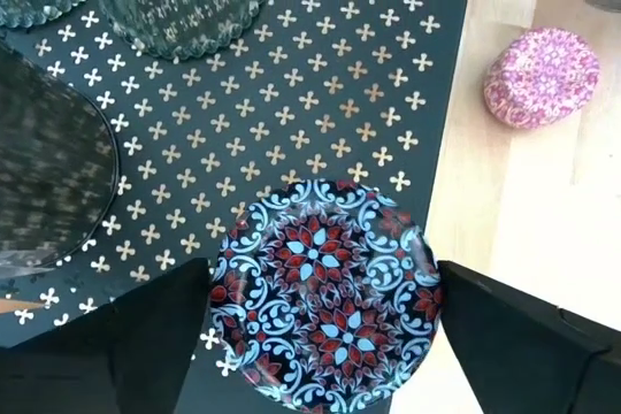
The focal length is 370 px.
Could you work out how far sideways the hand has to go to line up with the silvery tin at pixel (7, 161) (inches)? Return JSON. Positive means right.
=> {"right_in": -3.2}
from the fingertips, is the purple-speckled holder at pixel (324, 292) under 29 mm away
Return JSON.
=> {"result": true}
